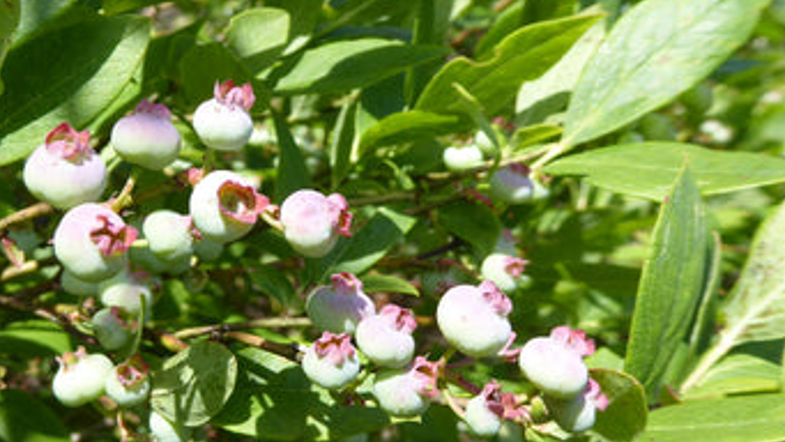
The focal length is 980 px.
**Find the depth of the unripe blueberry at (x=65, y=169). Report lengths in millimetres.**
Estimated at 119 mm.

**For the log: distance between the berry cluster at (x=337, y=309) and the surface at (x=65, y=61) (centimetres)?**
Around 4.8 cm, point to point.

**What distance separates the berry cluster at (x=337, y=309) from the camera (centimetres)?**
12.8 cm.

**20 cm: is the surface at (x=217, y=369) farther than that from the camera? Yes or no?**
No.

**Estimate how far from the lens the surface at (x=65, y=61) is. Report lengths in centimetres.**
It's about 12.9 cm away.

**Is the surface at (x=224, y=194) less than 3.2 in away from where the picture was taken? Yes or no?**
No.

